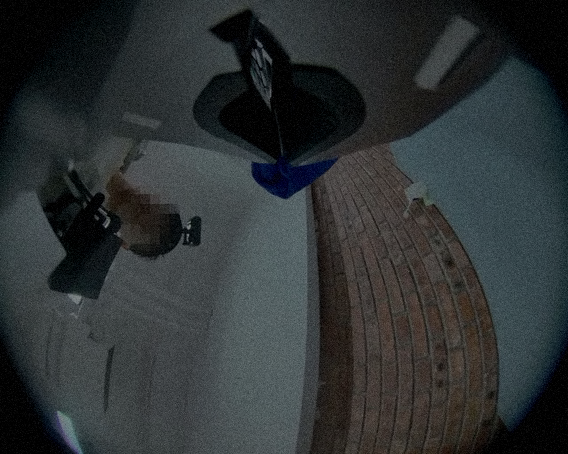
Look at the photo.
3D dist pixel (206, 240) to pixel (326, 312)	206 cm.
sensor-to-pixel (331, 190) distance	109 cm.
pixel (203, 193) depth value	212 cm.
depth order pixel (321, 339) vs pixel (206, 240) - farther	Pixel (206, 240).
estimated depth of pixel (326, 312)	60 cm.
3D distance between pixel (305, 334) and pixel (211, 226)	223 cm.
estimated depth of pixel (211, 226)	218 cm.
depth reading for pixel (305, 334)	47 cm.
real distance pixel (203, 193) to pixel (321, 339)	254 cm.
